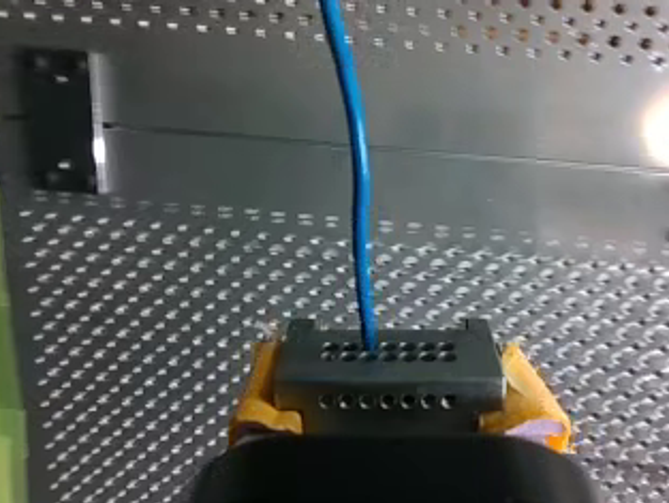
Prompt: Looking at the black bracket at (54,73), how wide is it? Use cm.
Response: The black bracket at (54,73): about 5.2 cm.

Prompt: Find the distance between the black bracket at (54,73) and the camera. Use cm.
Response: 44.8 cm, roughly.

